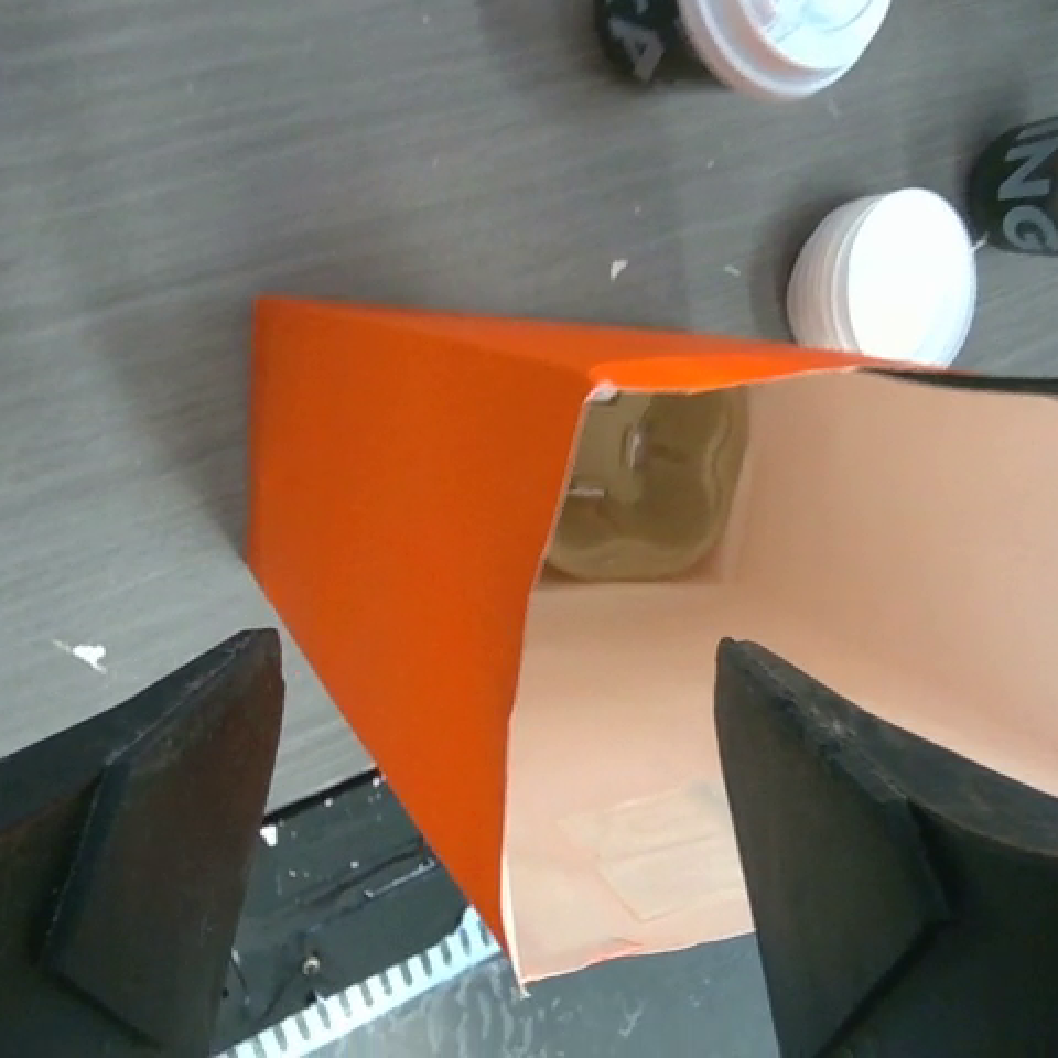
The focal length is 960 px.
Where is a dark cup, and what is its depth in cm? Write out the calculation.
Pixel: (1034, 175)
Edges: (1037, 251), (1046, 119)
Span in the image = sqrt((1046 - 1037)^2 + (251 - 119)^2) = 132 px
Real span ≈ 6.4 cm
Distance from the camera = focal length * real span / span in the image = 960 * 6.4 / 132 = 46.5 cm
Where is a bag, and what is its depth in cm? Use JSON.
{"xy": [1015, 560], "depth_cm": 30.5}
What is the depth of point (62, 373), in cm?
34.9
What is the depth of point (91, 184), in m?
0.338
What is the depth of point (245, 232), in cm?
36.5
